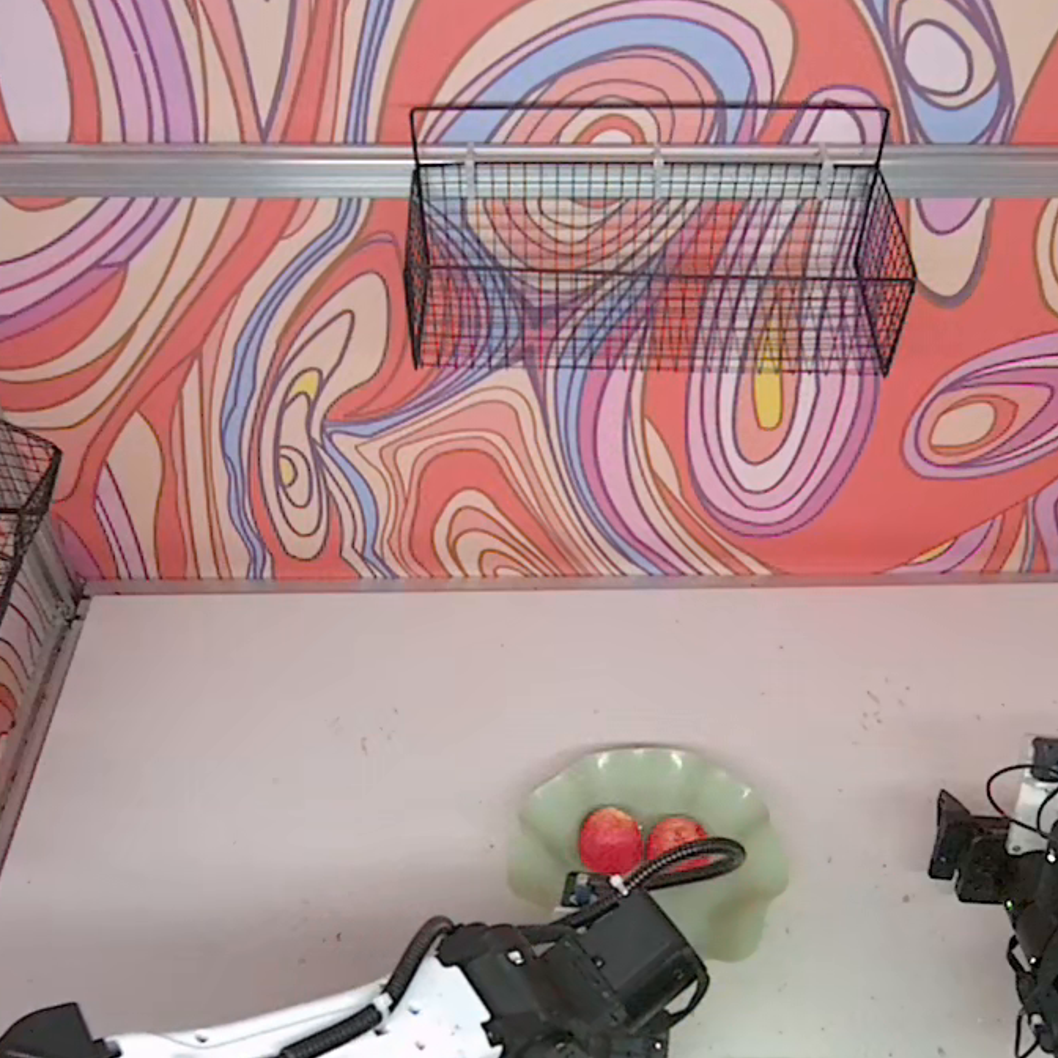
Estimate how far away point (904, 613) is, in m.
1.253
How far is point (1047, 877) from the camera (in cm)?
78.9
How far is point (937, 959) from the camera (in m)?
0.952
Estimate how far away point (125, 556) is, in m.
1.247
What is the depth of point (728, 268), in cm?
102.5
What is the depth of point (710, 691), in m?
1.145
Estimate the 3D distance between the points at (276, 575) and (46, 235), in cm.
40.8
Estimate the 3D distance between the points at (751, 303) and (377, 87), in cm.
36.7
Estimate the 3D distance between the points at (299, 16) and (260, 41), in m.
0.036
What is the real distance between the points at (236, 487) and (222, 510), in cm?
3.8
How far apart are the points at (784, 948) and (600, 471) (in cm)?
51.0
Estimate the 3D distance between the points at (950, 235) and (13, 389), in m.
0.858
